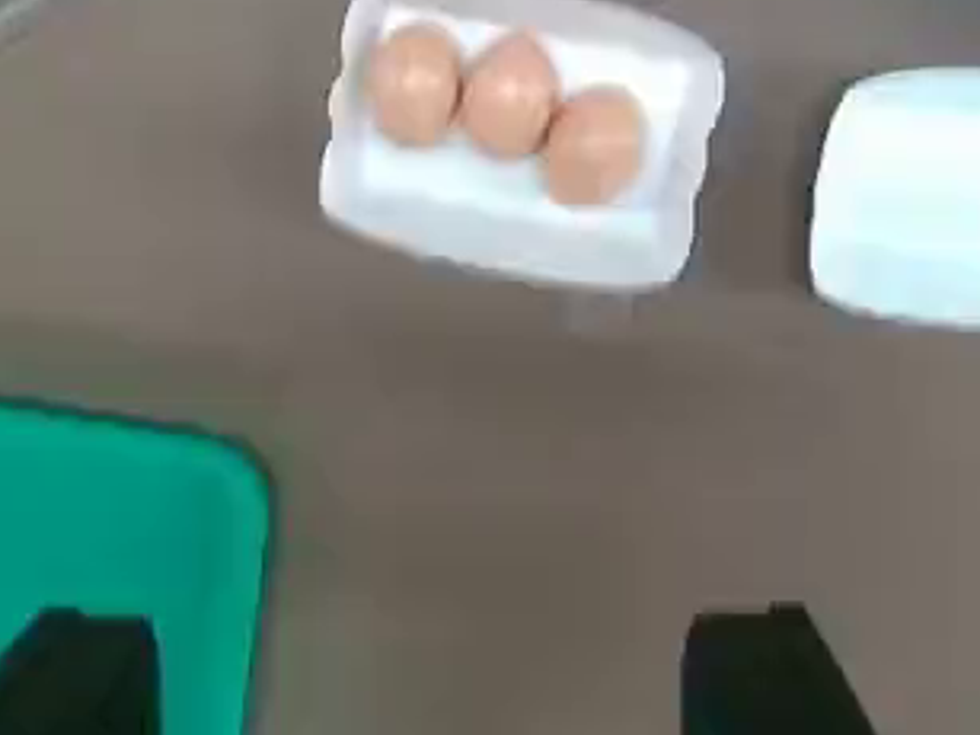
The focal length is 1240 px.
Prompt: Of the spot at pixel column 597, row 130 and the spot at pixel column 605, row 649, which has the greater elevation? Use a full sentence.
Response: The one that's higher is the spot at pixel column 597, row 130.

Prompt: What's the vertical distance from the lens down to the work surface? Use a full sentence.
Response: The lens's height over the work surface is 58.5cm.

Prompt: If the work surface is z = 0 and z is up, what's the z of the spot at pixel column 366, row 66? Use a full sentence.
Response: Measured up from the work surface, the spot at pixel column 366, row 66 is at 1.7cm.

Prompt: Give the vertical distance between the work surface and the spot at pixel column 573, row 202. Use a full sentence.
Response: The spot at pixel column 573, row 202 is 3.3cm above the work surface.

